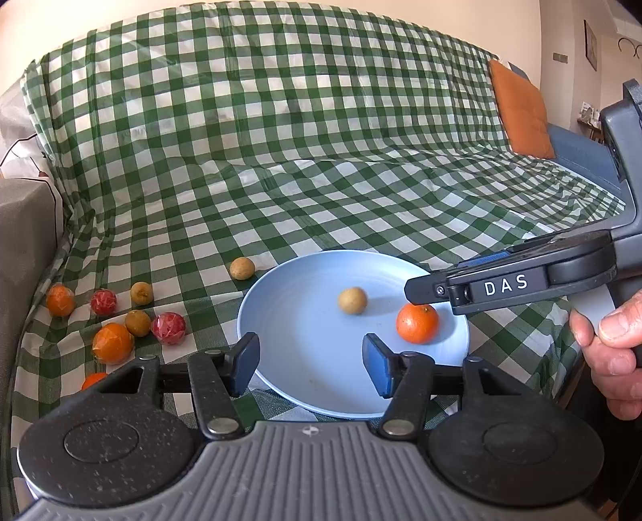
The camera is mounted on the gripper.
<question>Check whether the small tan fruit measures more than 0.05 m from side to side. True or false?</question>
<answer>False.</answer>
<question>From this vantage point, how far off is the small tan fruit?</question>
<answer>0.271 m.</answer>
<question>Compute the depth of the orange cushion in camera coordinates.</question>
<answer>0.862 m.</answer>
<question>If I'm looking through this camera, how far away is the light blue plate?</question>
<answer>0.233 m.</answer>
